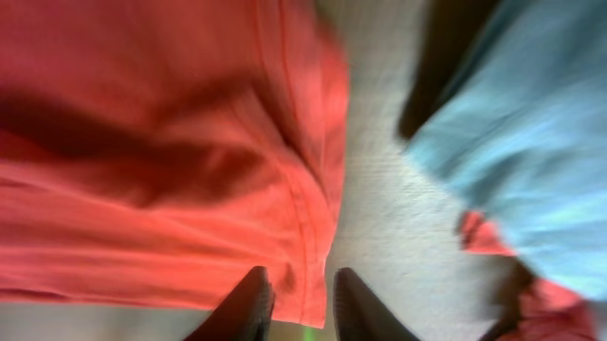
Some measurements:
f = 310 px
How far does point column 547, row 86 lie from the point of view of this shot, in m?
0.07 meters.
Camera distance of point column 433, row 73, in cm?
9 centimeters.
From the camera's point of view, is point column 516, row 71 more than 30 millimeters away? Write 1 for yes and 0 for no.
1
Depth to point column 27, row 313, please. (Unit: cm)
24 centimeters.
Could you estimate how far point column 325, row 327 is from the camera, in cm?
23 centimeters.
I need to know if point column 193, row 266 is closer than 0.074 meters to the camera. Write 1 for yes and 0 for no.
0
